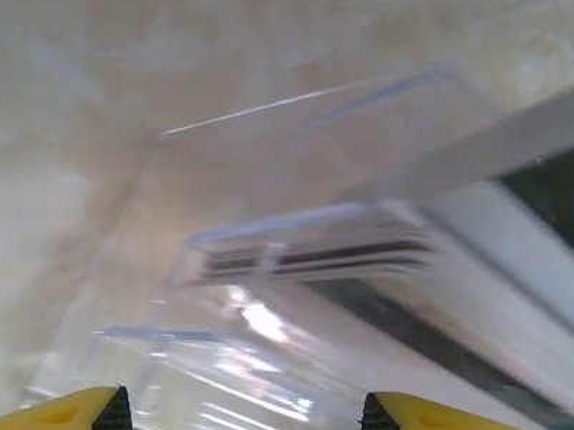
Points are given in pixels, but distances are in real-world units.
How long would a straight line from the spot at pixel (x=145, y=294) to the spot at pixel (x=201, y=338) be? Looks like 23 millimetres.
Range to the spot at pixel (x=305, y=140)? Estimated at 191 millimetres.
What's the distance to the spot at pixel (x=392, y=66) from the camera position? 215 millimetres.
The spot at pixel (x=47, y=272) closer than 300 millimetres to the lens? Yes or no? yes
Tell me how far into the scene the spot at pixel (x=381, y=127) sits, measured from the camera. That's 212 millimetres.
how much further back is the spot at pixel (x=201, y=338) compared to the spot at pixel (x=49, y=145) 28 millimetres farther.
Along the viewing direction, how far away is the spot at pixel (x=145, y=294)? I'd say 157 millimetres.
